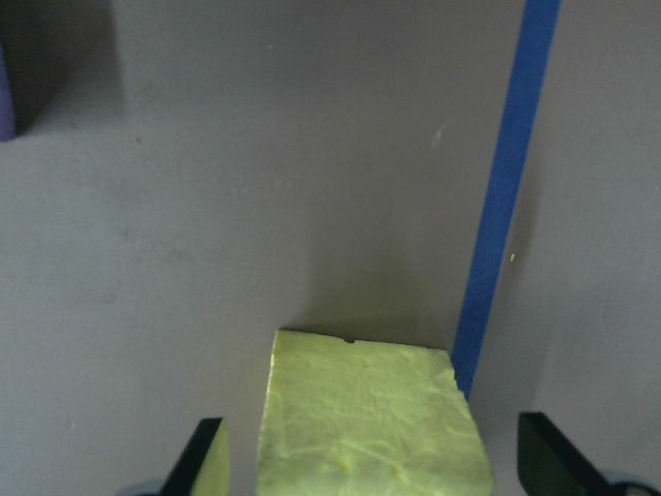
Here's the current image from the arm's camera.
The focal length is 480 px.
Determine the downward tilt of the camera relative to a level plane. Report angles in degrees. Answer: 70
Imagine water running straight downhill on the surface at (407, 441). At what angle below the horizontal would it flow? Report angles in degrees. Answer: 89
